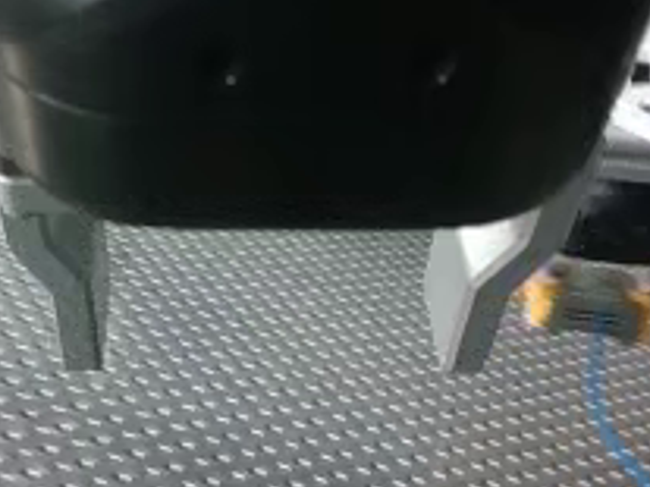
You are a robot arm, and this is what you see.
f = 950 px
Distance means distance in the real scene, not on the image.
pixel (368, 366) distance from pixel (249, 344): 3.1in
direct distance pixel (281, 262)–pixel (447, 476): 9.1in
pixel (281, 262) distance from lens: 27.6in
